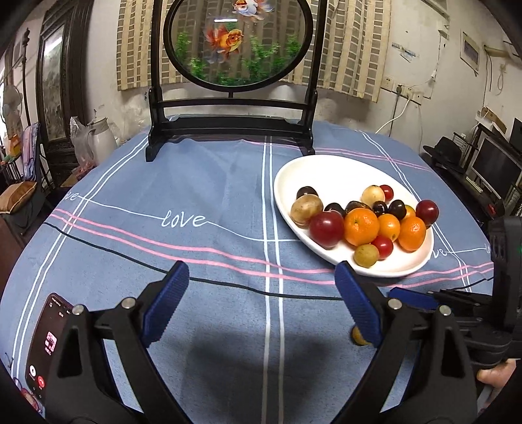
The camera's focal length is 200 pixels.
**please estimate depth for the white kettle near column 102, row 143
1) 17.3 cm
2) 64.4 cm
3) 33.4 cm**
2

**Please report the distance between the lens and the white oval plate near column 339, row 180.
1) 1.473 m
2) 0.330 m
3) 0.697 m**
2

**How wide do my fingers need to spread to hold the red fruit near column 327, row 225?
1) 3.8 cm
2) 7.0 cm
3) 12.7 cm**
1

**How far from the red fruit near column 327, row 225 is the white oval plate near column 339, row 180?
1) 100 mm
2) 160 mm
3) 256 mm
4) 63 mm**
2

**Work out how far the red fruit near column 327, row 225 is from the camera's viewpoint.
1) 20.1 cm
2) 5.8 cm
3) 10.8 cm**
1

